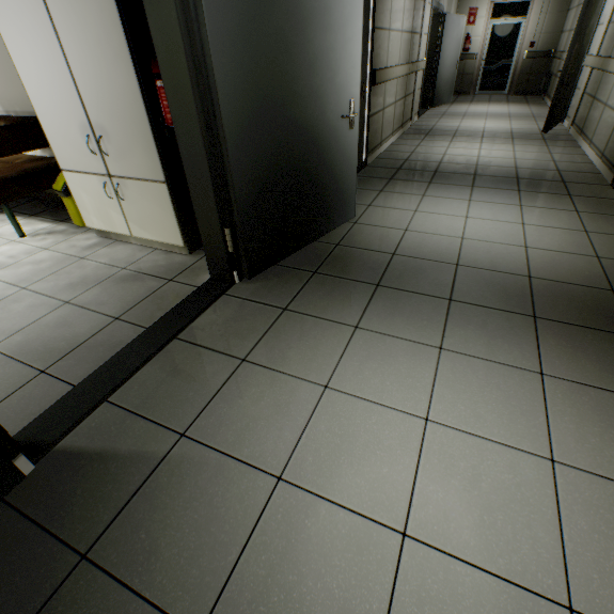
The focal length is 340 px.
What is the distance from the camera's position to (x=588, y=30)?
5724 millimetres

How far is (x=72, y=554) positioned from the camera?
124 cm

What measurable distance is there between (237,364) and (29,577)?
42.4 inches

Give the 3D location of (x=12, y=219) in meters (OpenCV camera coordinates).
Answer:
(-2.83, -0.85, 3.30)

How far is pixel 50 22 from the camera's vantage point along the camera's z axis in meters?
2.16

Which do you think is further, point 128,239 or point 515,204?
point 515,204

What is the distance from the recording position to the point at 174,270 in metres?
2.77

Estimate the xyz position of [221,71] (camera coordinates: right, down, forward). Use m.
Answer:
(-0.46, -1.27, 1.79)

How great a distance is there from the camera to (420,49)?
6507mm

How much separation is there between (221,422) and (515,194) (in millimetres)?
3947

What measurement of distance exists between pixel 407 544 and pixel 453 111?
10196mm

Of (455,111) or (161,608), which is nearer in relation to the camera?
(161,608)

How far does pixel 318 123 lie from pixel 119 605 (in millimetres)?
2780

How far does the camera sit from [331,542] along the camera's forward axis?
1.23m

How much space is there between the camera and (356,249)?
2.93 metres

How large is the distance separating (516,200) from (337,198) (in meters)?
2.11

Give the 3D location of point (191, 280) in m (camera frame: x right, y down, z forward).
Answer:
(-0.89, -0.21, 2.64)

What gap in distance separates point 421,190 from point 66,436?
3.99 metres

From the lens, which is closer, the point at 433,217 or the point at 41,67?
the point at 41,67

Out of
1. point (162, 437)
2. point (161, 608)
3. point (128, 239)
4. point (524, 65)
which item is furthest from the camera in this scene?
point (524, 65)

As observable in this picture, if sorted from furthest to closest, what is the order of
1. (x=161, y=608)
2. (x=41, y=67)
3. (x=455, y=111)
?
1. (x=455, y=111)
2. (x=41, y=67)
3. (x=161, y=608)

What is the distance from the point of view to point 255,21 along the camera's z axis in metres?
1.83

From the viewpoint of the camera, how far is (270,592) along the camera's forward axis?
113cm
